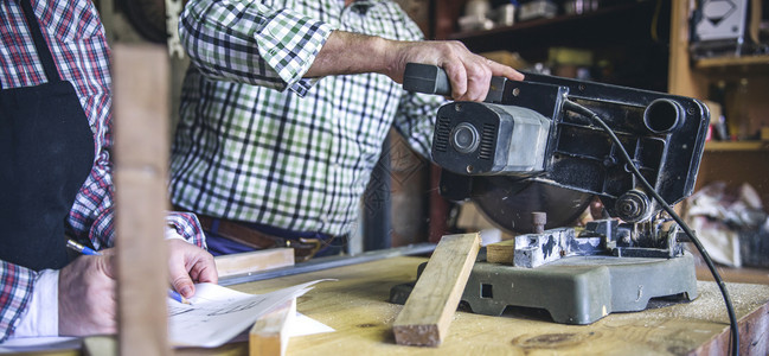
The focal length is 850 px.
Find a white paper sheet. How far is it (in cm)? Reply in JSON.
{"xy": [222, 313], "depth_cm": 113.0}
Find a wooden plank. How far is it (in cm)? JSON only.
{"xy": [437, 292], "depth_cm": 111.1}
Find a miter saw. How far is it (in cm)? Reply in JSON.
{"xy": [561, 180], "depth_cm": 137.4}
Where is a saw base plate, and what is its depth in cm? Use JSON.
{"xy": [575, 285], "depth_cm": 114.6}
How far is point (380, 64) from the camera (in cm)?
144.9
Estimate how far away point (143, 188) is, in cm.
75.2
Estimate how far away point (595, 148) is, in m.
1.34
